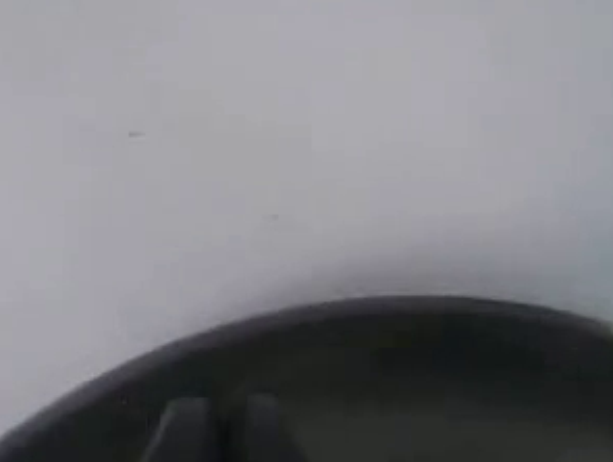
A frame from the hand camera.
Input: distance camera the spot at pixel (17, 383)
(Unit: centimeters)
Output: approx. 19.3 centimeters
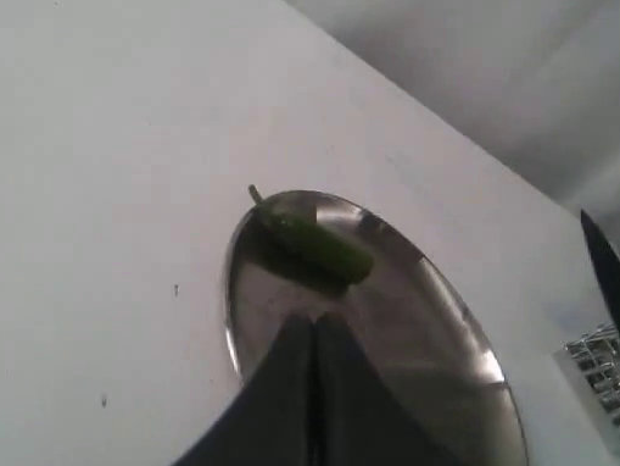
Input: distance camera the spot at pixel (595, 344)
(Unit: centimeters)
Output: approx. 60.8 centimeters
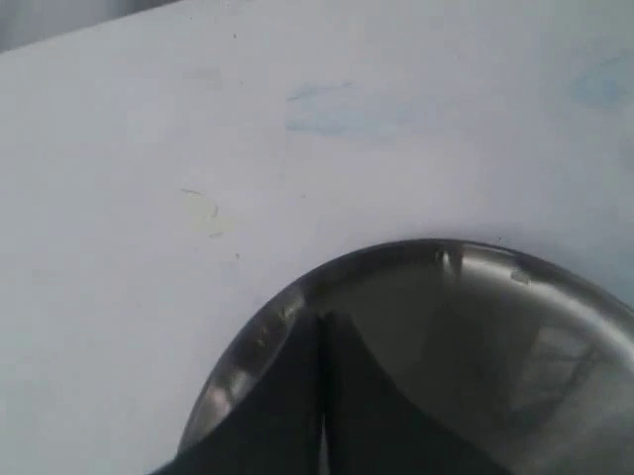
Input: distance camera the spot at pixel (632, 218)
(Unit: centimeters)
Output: approx. 31.6 centimeters
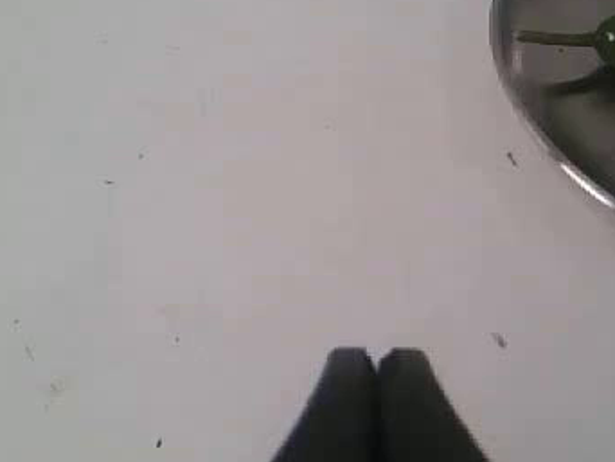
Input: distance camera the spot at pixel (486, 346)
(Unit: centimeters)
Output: approx. 25.3 centimeters
